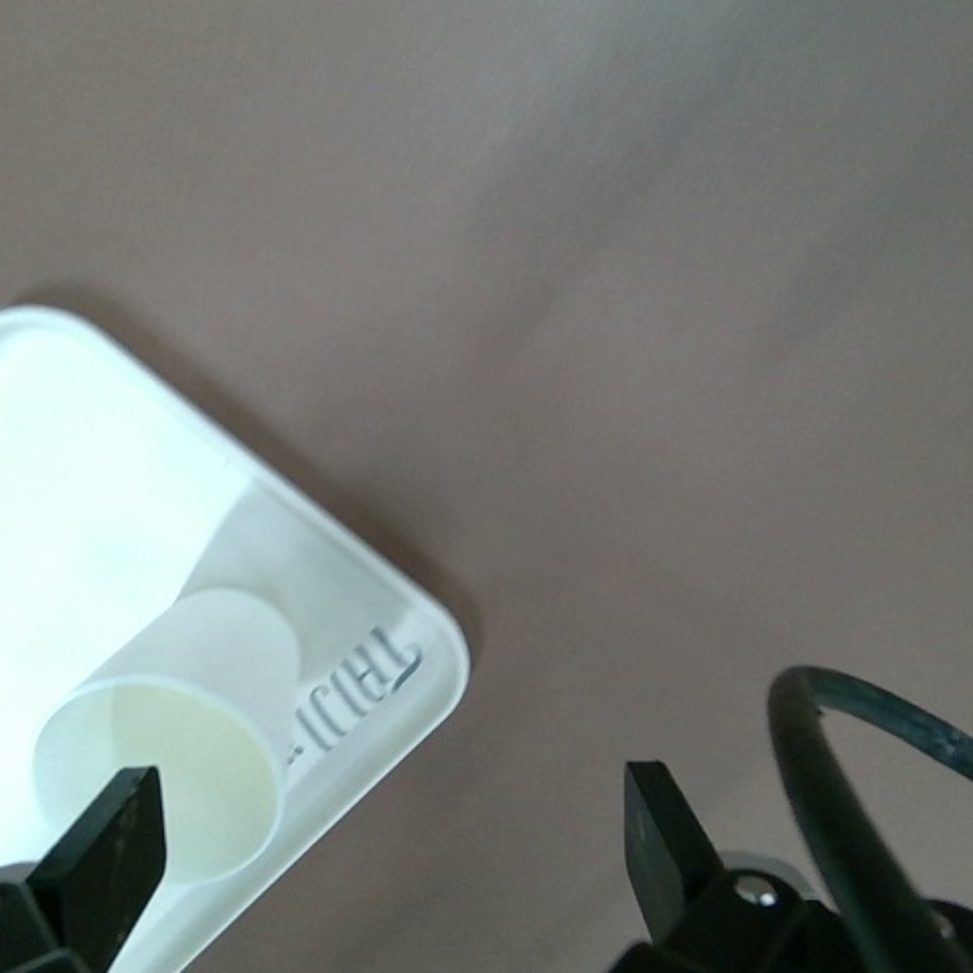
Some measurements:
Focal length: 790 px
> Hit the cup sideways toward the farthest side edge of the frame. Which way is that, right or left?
Right.
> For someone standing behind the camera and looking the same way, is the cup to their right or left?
Left.
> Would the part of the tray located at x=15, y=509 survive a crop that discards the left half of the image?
No.
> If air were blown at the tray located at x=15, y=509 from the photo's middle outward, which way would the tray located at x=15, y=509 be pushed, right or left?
Left.
